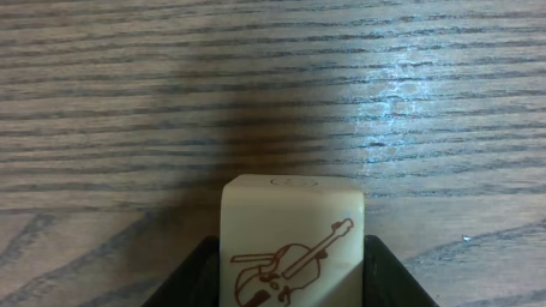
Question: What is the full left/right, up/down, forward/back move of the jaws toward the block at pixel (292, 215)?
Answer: right 0.3 cm, up 1.8 cm, back 0.6 cm

